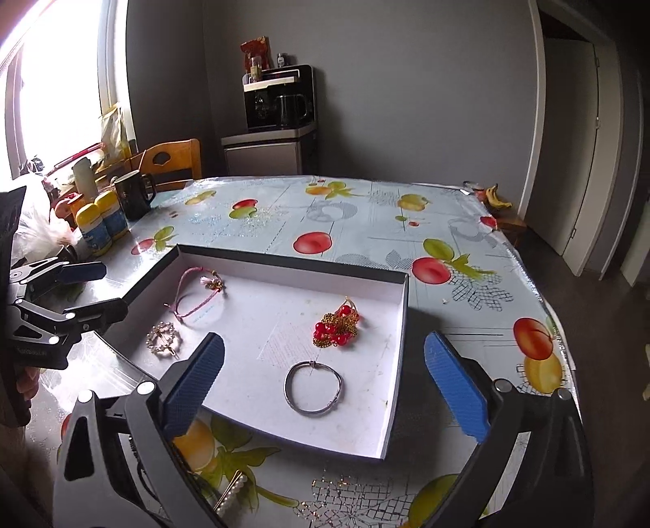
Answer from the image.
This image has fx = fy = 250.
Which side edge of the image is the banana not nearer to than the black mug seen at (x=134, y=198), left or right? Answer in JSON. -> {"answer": "left"}
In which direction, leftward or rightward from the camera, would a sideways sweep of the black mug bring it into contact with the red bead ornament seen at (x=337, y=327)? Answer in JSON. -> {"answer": "rightward"}
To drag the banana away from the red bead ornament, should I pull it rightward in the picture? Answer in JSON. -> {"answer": "yes"}
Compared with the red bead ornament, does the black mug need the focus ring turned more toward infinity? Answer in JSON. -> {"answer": "yes"}
